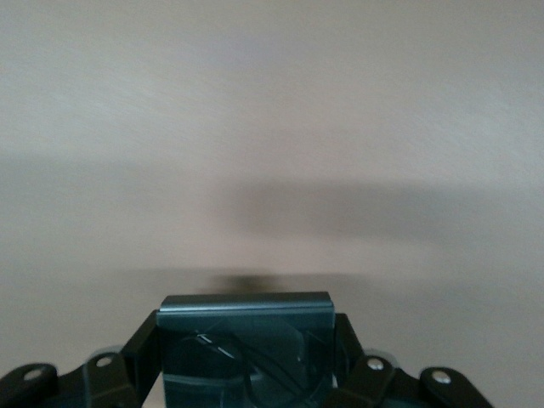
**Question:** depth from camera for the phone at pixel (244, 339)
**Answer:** 5.0 inches

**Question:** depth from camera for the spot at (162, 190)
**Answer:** 7.1 inches

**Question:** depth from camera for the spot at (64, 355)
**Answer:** 7.7 inches

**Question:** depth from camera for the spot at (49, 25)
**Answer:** 6.6 inches

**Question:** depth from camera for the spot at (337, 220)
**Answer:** 7.3 inches

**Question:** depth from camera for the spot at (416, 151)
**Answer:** 7.1 inches

